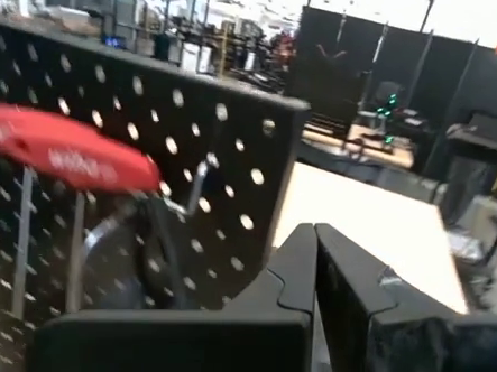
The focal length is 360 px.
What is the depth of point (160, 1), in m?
3.86
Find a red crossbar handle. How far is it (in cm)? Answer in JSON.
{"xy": [77, 157], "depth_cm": 17.7}
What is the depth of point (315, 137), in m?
2.33
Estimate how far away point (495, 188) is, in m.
2.40
